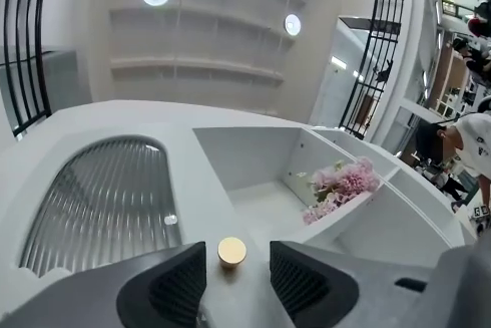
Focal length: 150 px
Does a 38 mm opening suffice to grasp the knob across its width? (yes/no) Yes.
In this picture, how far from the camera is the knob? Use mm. About 86 mm from the camera.
